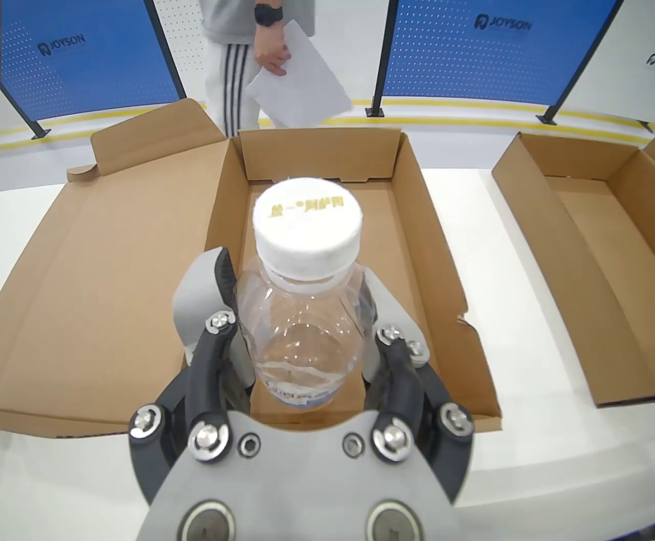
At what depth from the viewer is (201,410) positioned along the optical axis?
2.63 inches

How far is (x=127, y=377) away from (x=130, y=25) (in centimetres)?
241.8

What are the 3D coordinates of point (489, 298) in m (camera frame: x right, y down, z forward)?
(0.196, 0.028, 0.261)

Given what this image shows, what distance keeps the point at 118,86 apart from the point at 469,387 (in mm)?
2785

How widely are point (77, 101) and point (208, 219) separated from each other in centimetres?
283.0

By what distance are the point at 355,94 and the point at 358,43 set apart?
13.09 inches

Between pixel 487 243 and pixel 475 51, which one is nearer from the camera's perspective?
pixel 487 243

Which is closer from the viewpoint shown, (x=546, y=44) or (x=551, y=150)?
(x=551, y=150)

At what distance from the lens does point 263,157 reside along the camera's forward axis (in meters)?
0.318

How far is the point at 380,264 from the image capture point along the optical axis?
0.921ft

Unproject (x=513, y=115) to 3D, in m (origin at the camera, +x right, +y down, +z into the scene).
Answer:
(1.727, -1.344, 1.942)

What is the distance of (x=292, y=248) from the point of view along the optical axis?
77 millimetres

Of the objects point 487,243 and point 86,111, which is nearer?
point 487,243

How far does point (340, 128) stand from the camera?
11.59 inches

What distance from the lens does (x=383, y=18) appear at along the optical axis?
1443mm

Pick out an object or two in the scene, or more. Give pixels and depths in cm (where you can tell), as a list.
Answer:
- white cap [307, 225]: 8.1 cm
- blue label band [302, 391]
- clear bottle [299, 328]
- blue panels [460, 56]: 161.1 cm

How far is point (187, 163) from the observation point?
30.1cm

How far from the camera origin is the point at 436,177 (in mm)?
353
